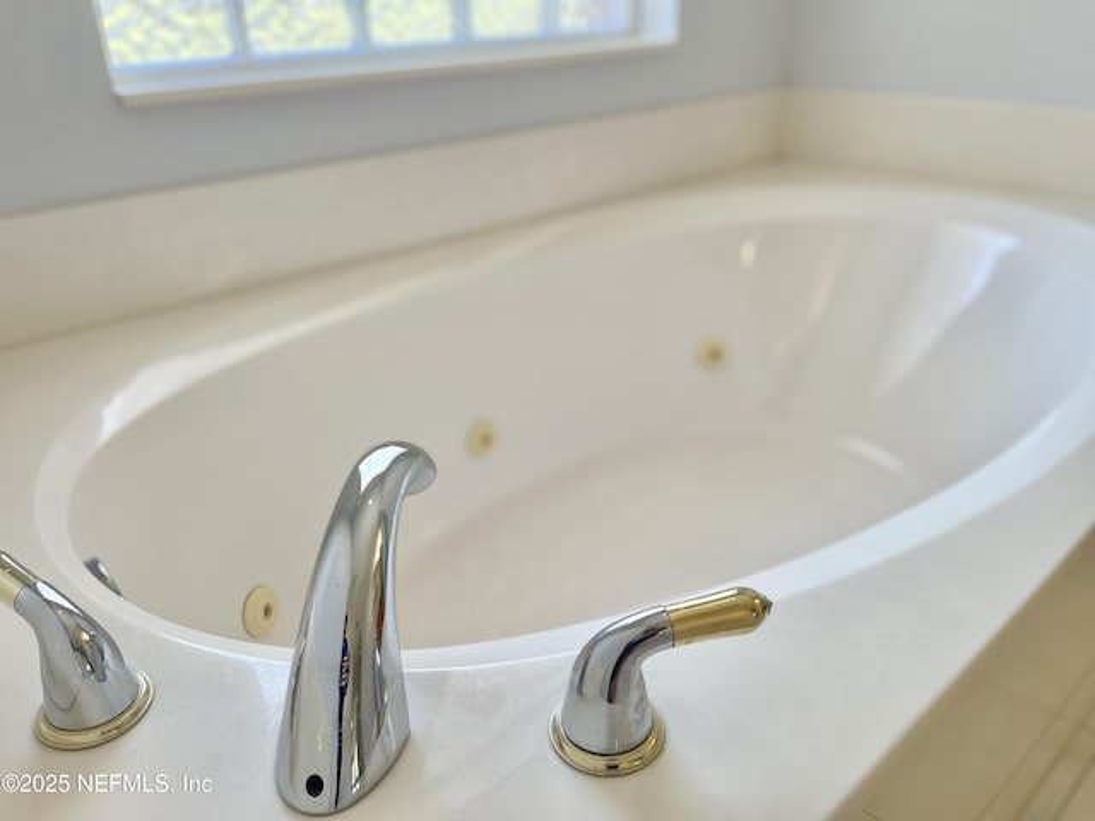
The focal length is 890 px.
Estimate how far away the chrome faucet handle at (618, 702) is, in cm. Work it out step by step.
Endpoints: (737, 586), (589, 775)
Physical size ≈ 15.3 cm
Size in the image = √((737 - 589)² + (775 - 586)²) = 240 px
Distance = focal length × physical size / size in the image = 890 × 15.3 / 240 = 56.7 cm
